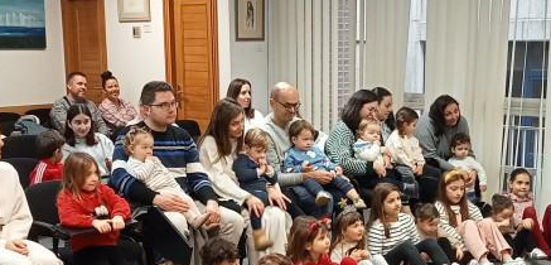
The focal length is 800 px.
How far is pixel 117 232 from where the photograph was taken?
4.29m

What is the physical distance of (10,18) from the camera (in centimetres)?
912

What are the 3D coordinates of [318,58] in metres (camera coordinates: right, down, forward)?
(0.42, -0.72, 7.83)

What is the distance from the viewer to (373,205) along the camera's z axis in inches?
199

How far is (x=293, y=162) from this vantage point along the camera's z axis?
17.7ft

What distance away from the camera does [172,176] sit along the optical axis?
4757 millimetres

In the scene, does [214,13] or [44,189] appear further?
[214,13]

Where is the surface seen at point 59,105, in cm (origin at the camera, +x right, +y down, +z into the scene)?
(-183, -23, 689)

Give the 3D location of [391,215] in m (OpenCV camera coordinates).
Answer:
(0.74, 0.52, 5.02)

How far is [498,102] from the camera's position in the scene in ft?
21.6

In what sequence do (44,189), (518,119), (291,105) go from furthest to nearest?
(518,119) → (291,105) → (44,189)

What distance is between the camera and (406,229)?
5.09m

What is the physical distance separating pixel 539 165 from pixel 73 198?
3.91m

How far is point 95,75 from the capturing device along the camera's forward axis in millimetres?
9390

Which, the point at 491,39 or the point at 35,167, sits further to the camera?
the point at 491,39

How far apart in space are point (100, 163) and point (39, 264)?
7.33 ft

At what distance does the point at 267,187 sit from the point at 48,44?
5356 mm

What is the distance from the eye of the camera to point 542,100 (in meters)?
6.36

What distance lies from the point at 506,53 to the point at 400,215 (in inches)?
82.8

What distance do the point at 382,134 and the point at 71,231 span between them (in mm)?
3045

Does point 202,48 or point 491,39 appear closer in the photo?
point 491,39

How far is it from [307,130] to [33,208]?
1858 mm

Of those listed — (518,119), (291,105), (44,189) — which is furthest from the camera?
(518,119)
